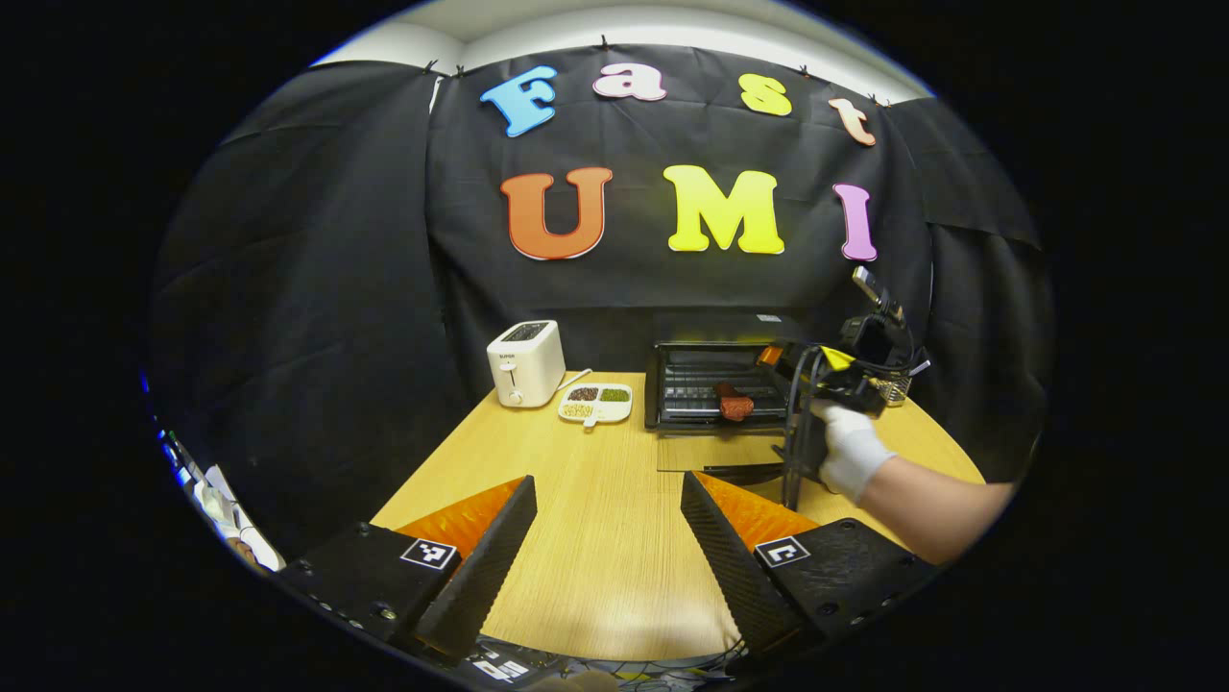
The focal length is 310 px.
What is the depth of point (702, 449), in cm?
49.0
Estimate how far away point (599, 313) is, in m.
0.793
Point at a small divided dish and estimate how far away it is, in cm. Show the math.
Pixel: (595, 402)
Edges: (559, 405), (631, 405)
Size in the image = 631 − 559 = 72 px
Real size ≈ 15.4 cm
Depth = focal length × real size ÷ size in the image = 310 × 15.4 ÷ 72 = 66.3 cm
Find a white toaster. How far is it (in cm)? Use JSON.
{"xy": [526, 349], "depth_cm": 58.4}
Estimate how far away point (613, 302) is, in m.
0.782
